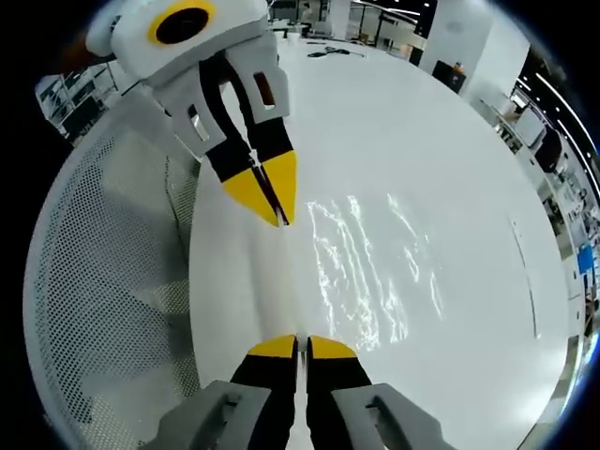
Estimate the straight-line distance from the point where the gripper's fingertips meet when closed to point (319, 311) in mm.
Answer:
48

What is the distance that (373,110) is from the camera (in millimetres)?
337

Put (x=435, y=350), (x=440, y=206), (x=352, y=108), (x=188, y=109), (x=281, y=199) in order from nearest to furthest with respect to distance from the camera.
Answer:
(x=188, y=109)
(x=281, y=199)
(x=435, y=350)
(x=440, y=206)
(x=352, y=108)

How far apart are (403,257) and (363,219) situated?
64 millimetres

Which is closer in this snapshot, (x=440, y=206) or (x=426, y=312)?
(x=426, y=312)

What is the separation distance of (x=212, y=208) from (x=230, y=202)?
2.3cm

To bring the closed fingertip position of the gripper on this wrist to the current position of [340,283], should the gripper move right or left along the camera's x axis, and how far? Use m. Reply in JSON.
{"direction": "right", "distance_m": 0.028}

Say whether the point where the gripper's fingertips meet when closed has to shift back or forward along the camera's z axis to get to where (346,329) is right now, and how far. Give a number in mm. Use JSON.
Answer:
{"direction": "forward", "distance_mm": 40}

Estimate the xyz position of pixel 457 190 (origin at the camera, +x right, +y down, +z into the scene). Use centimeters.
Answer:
(27.2, -8.6, 25.5)

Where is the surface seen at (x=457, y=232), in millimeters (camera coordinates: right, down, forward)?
(229, -10, 220)

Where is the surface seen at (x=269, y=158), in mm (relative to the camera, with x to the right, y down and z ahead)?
(-18, -46, 105)

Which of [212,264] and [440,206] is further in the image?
[440,206]

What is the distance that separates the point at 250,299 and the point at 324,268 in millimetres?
77

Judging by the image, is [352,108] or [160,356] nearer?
[160,356]

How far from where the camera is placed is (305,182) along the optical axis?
0.236m

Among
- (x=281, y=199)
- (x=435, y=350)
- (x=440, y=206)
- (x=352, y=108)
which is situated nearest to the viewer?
(x=281, y=199)

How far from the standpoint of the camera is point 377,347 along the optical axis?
0.527 ft

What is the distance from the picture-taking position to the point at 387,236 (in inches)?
8.28

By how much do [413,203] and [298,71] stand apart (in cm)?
51.4

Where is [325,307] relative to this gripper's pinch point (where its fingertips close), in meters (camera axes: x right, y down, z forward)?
(0.013, 0.007, 0.049)

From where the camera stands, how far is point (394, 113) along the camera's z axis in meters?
0.341

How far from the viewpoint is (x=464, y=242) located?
0.214 metres

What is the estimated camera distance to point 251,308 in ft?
0.564

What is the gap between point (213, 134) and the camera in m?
0.090

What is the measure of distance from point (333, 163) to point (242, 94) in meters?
0.190

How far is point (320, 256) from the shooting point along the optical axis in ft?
0.646

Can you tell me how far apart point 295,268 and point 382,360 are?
12.8 cm
